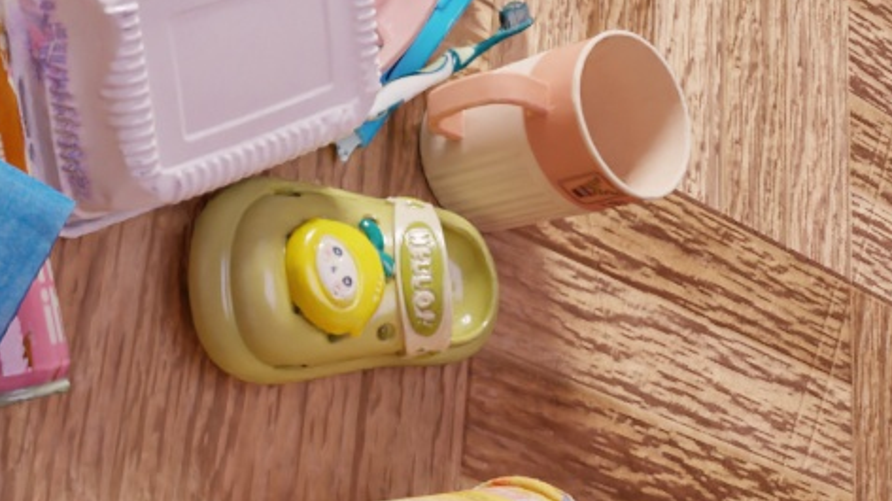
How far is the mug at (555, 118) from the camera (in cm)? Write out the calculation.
Edges: (425, 179), (684, 99)
Actual span across the line of sight ~ 13.1 cm
Span in the image = sqrt((684 - 425)**2 + (179 - 99)**2) = 271 px
Focal length ~ 1730 px
Depth = focal length * actual span / span in the image = 1730 * 13.1 / 271 = 83.6 cm
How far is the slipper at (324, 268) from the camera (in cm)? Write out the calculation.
Edges: (184, 279), (498, 279)
Actual span across the line of sight ~ 14.0 cm
Span in the image = 498 - 184 = 314 px
Depth = focal length * actual span / span in the image = 1730 * 14.0 / 314 = 77.1 cm
